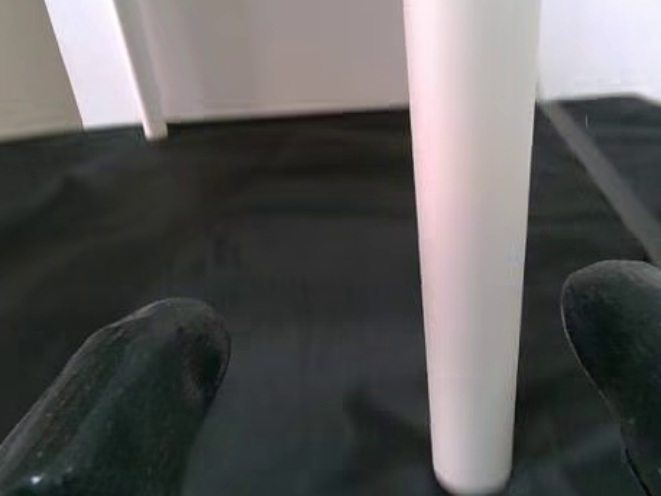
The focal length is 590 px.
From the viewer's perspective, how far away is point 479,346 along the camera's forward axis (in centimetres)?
16.8

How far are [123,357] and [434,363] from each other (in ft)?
0.40

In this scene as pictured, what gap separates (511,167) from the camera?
0.493 ft

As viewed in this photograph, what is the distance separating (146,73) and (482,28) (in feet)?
1.86

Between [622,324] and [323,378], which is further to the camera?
[323,378]

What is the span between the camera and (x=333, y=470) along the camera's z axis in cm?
18.8

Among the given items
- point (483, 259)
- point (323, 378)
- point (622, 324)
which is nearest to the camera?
point (622, 324)

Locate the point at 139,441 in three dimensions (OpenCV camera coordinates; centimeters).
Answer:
(-2.3, 2.3, 6.9)

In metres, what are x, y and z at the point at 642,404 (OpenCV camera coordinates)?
(0.041, 0.020, 0.074)

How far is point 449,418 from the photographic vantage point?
0.18 m

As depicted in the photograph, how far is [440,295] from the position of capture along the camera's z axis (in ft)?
0.55

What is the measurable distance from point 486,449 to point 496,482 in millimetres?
11

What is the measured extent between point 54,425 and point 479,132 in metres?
0.12

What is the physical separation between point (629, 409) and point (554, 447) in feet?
0.41

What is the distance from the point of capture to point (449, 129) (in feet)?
0.48

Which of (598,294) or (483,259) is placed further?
(483,259)

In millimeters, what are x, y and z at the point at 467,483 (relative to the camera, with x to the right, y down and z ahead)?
(42, 72, 176)

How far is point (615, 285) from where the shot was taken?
0.09 m

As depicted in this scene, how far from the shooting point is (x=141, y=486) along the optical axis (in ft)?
0.23

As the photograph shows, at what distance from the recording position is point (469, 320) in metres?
0.17

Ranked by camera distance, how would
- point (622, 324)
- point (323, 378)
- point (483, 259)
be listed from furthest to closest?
1. point (323, 378)
2. point (483, 259)
3. point (622, 324)

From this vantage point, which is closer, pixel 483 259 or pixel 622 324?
pixel 622 324

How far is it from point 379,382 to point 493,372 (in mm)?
65
